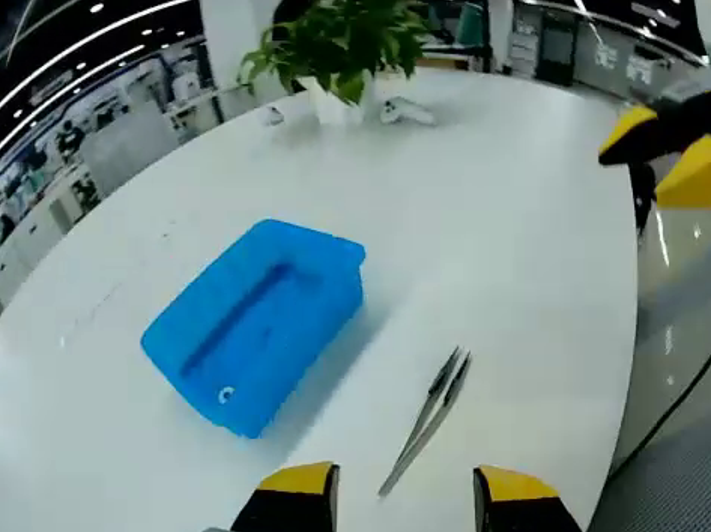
Q: distance camera the point at <188, 146>
A. 62 inches
B. 33 inches
A: B.
Q: depth check: the point at <215, 148> beyond the point at <344, 134>?
A. Yes
B. No
A: A.
Q: What's the z-distance of the point at <357, 152> from the camera?
A. 10 inches
B. 21 inches
A: B.
Q: How far does the camera sit from the point at <611, 392>?
A. 13 inches
B. 7 inches
A: B.
Q: Estimate the camera's range to the point at <489, 173>.
A. 17 inches
B. 9 inches
C. 3 inches
D. 5 inches
A: A.
